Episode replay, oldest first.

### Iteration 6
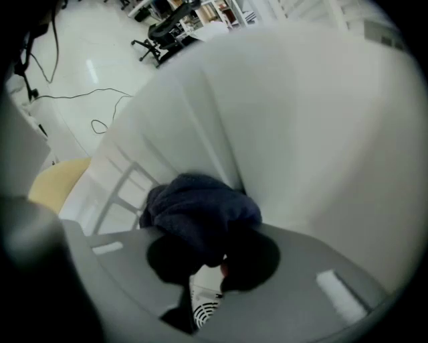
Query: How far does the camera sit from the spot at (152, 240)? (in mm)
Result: Its depth is about 51 mm.
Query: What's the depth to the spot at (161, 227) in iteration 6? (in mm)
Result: 70 mm, roughly.

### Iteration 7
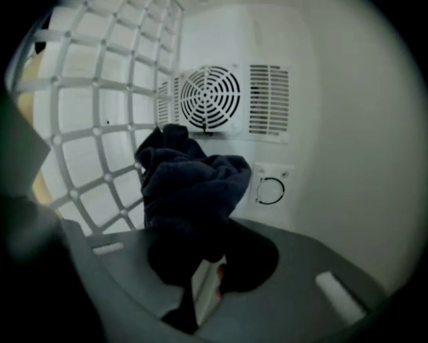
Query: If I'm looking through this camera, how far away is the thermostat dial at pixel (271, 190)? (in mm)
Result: Looks like 125 mm.
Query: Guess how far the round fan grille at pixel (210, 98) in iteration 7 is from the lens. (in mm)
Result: Roughly 105 mm from the viewpoint.

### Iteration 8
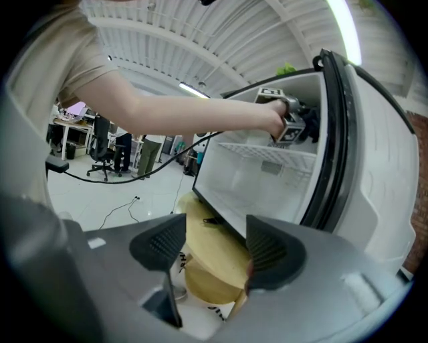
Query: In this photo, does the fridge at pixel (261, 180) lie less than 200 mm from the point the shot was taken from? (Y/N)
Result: N
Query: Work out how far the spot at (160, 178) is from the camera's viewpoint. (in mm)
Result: Estimated at 2467 mm.
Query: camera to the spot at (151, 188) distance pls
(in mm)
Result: About 1796 mm from the camera.

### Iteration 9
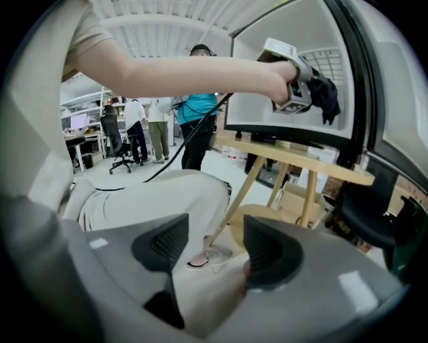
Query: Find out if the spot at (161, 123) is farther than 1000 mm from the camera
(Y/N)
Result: Y
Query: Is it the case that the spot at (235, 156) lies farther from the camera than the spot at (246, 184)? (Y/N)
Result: Y
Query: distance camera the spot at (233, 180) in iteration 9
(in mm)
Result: 1705 mm.

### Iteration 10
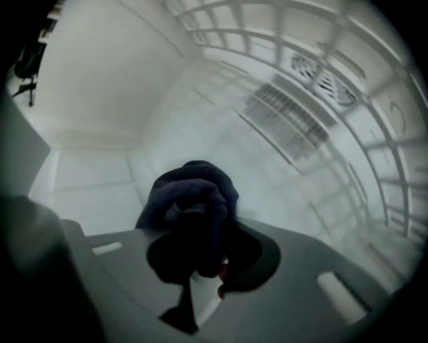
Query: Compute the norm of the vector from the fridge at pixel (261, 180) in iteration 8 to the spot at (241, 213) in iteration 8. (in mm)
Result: About 195 mm apart.
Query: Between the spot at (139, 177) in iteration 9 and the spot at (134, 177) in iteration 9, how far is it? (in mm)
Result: It's about 104 mm.
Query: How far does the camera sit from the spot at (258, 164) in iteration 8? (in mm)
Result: I'd say 456 mm.
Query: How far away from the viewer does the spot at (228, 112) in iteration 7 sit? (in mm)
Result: That's 108 mm.
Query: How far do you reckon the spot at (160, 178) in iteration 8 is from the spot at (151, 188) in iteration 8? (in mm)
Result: They're about 707 mm apart.
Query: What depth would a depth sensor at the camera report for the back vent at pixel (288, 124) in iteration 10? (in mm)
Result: Looks like 81 mm.
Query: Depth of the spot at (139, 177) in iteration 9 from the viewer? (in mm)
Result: Around 1443 mm.
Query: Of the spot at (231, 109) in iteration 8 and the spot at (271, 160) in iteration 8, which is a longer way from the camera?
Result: The spot at (271, 160) in iteration 8, by depth.
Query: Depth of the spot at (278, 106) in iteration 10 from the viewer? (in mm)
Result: 84 mm from the camera.
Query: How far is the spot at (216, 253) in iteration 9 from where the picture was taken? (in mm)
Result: Approximately 533 mm.
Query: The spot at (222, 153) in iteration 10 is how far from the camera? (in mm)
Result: Looks like 110 mm.
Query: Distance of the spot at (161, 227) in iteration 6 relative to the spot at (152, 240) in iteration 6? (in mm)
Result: The distance is about 19 mm.
